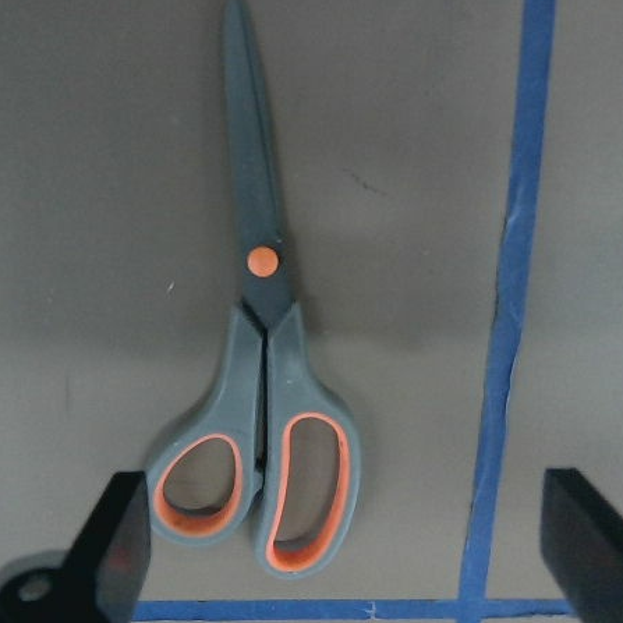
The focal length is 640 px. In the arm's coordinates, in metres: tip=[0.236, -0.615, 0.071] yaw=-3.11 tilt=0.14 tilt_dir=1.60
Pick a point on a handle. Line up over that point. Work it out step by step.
Handle: pixel (226, 418)
Spot straight below the gripper: (327, 423)
Error right in the picture ≈ -0.035 m
Error up in the picture ≈ 0.003 m
Picture right, in the arm's axes = (cos(yaw), sin(yaw)) = (cos(-3.11), sin(-3.11)) = (-1.000, -0.032)
Picture up, in the arm's axes = (-sin(yaw), cos(yaw)) = (0.032, -1.000)
Move = error right × picture right + error up × picture up = -0.035 × (-1.000, -0.032) + 0.003 × (0.032, -1.000) = (0.035, -0.002) m
New position = tip + move = (0.236, -0.615) + (0.035, -0.002) = (0.271, -0.617) m
Distance to move = √(0.035² + (-0.002)²) = 0.035 m
Lined up before the move (within 0.02 m)? 0.035 ≥ 0.02, so no
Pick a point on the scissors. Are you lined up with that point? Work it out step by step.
Scissors: pixel (266, 390)
Spot straight below the gripper: (327, 423)
Error right in the picture ≈ -0.021 m
Error up in the picture ≈ 0.011 m
Picture right, in the arm's axes = (cos(yaw), sin(yaw)) = (cos(-3.11), sin(-3.11)) = (-1.000, -0.032)
Picture up, in the arm's axes = (-sin(yaw), cos(yaw)) = (0.032, -1.000)
Move = error right × picture right + error up × picture up = -0.021 × (-1.000, -0.032) + 0.011 × (0.032, -1.000) = (0.021, -0.010) m
New position = tip + move = (0.236, -0.615) + (0.021, -0.010) = (0.257, -0.625) m
Distance to move = √(0.021² + (-0.010)²) = 0.023 m
Lined up (within 0.02 m)? 0.023 ≥ 0.02, so no
